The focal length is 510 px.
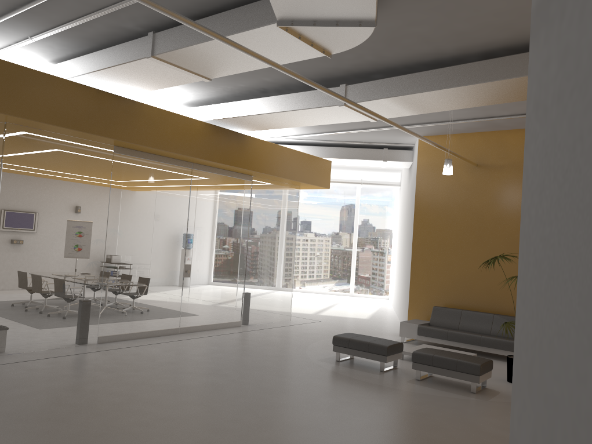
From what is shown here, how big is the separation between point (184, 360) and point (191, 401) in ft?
6.36

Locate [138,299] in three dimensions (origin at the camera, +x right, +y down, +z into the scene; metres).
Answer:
(-2.76, 1.37, 9.05)

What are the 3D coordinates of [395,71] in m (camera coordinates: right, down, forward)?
(1.47, -2.22, 7.57)

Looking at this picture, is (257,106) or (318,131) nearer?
(257,106)

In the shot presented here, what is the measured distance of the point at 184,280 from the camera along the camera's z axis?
9858mm

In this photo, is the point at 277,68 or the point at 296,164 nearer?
the point at 277,68

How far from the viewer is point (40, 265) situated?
766 centimetres

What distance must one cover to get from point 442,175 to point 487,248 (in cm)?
186

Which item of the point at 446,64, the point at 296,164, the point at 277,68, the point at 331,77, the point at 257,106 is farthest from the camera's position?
the point at 296,164

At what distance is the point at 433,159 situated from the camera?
11484mm

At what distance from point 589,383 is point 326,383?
4.89 m

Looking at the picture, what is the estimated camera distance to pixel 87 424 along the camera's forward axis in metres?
4.91

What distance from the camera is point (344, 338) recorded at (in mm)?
8284

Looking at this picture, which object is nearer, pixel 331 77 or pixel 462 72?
pixel 462 72

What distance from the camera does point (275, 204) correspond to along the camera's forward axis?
11.9 meters

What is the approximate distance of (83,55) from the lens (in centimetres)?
784

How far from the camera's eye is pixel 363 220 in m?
19.8

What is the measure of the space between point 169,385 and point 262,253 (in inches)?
216

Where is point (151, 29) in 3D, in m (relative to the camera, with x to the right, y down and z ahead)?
(-1.88, -2.50, 6.66)

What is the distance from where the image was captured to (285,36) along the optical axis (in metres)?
5.61

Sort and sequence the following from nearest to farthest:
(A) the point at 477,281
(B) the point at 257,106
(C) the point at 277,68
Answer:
(C) the point at 277,68
(B) the point at 257,106
(A) the point at 477,281

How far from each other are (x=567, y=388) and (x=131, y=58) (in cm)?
625

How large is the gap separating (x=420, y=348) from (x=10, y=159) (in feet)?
23.9
